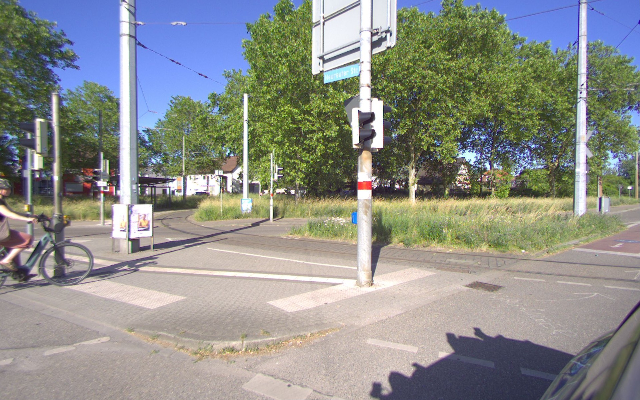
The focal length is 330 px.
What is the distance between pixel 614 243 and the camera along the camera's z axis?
10470 millimetres

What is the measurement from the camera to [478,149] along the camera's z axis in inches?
1761

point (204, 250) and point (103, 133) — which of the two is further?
point (103, 133)

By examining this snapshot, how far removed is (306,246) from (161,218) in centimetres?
1407

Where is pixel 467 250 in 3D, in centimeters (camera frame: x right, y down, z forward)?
(411, 142, 897)

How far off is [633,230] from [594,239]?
4.86 meters

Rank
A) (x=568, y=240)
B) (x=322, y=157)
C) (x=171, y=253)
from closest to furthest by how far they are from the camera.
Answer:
(x=171, y=253)
(x=568, y=240)
(x=322, y=157)

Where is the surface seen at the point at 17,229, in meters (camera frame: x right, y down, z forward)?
(-4.55, 0.49, 5.06)

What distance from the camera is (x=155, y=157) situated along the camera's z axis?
164ft

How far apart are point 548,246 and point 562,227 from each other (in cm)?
138

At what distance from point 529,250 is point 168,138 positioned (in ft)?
160

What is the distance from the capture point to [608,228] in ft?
43.6

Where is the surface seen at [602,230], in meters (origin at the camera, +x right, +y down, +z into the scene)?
(11.18, 1.30, 12.88)

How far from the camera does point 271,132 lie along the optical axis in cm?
2305

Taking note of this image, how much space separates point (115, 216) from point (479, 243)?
33.1ft

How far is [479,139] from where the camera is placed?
37.6 meters

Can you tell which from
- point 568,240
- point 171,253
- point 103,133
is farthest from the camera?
point 103,133

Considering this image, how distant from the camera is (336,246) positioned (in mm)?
9546

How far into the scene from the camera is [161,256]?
810 centimetres

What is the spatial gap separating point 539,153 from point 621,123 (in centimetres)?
1299

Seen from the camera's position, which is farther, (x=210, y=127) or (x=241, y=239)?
(x=210, y=127)

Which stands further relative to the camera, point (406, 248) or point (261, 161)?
point (261, 161)

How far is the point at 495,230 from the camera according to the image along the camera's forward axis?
977cm
